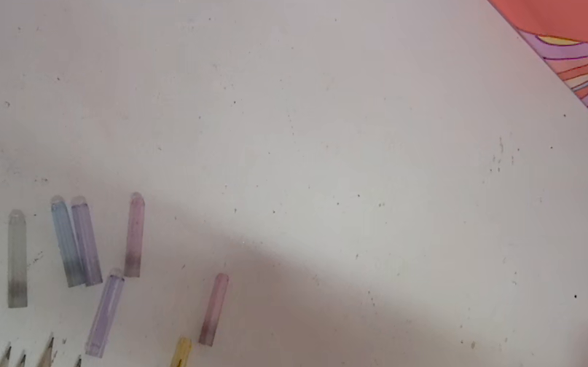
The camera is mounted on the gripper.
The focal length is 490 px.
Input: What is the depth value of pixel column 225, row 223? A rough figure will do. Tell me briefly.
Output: Close to 35 cm.
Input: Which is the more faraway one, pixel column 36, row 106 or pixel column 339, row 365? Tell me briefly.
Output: Pixel column 339, row 365 is further away.
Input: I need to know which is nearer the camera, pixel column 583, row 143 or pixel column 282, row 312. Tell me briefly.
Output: Pixel column 282, row 312 is closer to the camera.
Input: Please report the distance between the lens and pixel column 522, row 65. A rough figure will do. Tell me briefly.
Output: It's roughly 68 cm from the lens.
